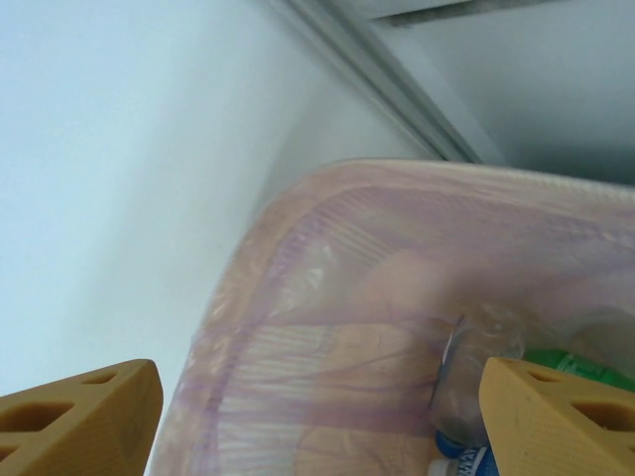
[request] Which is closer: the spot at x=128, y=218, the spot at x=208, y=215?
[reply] The spot at x=128, y=218.
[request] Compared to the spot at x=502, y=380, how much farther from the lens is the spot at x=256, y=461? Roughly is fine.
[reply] Roughly 172 mm.
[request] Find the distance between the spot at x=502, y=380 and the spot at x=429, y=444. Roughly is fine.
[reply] Roughly 340 mm.
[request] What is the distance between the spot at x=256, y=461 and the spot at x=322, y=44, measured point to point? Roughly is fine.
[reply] Roughly 339 mm.
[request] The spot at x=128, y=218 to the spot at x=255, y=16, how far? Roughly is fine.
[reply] Roughly 199 mm.
